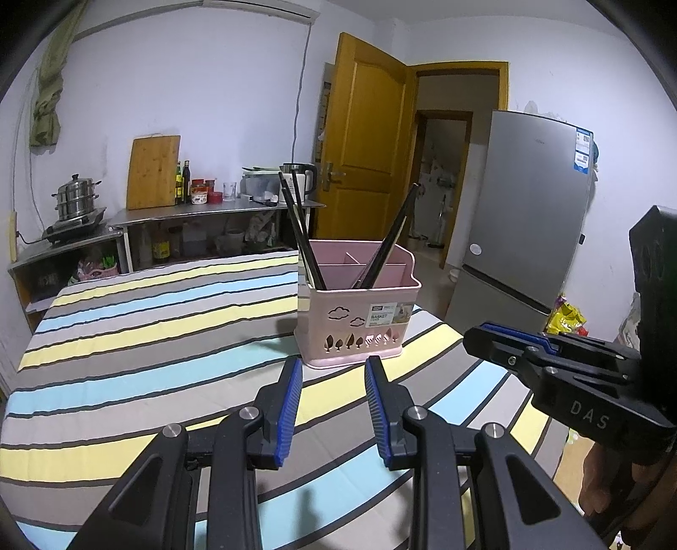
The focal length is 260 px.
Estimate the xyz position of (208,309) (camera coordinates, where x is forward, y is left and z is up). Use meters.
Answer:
(0.402, 0.214, -0.024)

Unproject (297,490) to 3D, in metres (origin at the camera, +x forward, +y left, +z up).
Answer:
(0.176, 0.032, -0.168)

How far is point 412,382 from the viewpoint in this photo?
0.32 metres

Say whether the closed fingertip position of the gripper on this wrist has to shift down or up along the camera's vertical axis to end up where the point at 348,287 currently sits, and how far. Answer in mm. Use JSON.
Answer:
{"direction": "up", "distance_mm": 46}

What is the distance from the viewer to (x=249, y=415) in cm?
7.4

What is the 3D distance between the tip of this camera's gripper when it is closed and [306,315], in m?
0.19

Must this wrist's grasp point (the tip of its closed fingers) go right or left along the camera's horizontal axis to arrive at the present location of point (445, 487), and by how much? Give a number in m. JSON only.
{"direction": "right", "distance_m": 0.027}

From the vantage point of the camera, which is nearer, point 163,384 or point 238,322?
point 163,384

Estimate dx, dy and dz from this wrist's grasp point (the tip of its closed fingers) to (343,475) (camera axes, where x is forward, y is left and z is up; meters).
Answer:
(0.065, -0.008, -0.128)

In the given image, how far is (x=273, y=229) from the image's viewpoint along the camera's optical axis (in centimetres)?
167.6

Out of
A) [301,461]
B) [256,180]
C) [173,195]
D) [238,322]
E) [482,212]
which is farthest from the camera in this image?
[256,180]

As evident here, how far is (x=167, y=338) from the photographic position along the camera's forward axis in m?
0.32

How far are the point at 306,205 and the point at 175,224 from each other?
31.12 inches

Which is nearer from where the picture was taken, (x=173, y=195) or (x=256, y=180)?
(x=173, y=195)

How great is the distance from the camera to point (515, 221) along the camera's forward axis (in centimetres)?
85.6

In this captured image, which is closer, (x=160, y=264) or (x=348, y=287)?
(x=348, y=287)

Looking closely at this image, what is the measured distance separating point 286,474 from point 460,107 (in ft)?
11.27

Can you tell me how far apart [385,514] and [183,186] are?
1673 millimetres

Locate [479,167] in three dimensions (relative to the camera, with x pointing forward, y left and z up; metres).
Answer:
(2.299, -1.591, 1.413)

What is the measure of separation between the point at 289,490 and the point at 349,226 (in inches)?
68.93

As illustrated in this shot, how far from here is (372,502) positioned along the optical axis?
0.558ft

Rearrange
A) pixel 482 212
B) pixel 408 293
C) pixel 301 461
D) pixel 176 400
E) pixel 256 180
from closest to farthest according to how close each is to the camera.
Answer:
1. pixel 301 461
2. pixel 176 400
3. pixel 408 293
4. pixel 482 212
5. pixel 256 180

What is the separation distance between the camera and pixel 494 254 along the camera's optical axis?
3.181ft

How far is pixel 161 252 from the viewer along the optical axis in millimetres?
1264

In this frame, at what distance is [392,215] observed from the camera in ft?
6.67

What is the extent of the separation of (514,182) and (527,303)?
50.7 centimetres

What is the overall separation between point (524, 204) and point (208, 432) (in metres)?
1.17
